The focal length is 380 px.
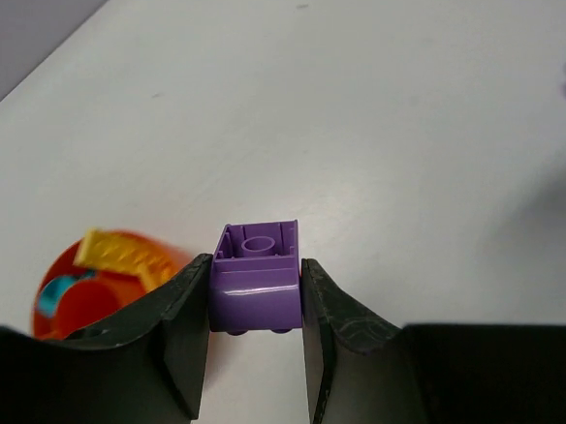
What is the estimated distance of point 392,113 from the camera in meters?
0.415

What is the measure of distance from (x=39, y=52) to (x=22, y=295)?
1.053 ft

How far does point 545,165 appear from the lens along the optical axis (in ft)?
1.243

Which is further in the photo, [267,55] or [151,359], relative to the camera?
[267,55]

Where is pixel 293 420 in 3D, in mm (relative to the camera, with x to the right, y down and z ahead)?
(10, 201, 361)

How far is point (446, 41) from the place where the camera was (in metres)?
0.425

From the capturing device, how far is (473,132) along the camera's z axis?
39.7 centimetres

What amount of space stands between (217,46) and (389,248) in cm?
31.6

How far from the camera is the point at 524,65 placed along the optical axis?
40.5cm

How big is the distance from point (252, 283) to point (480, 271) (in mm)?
312

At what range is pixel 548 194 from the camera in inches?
14.66

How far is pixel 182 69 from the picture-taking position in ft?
1.543

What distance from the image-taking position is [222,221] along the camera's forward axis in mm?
417

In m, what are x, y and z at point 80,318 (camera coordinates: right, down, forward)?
(-0.167, 0.087, 0.305)

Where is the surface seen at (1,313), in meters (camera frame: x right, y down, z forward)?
(-0.334, 0.120, 0.434)

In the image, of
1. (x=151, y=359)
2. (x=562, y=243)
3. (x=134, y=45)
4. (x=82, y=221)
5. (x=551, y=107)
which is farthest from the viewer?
(x=134, y=45)

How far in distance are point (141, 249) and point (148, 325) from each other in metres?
0.273

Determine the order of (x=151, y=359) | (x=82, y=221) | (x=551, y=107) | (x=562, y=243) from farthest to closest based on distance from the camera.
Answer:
1. (x=82, y=221)
2. (x=551, y=107)
3. (x=562, y=243)
4. (x=151, y=359)

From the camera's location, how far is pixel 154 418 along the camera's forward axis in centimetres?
7.2

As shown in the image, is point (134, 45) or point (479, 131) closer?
point (479, 131)

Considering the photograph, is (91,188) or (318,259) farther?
(91,188)

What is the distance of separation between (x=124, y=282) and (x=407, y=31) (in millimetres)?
398

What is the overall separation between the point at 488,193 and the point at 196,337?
0.361m
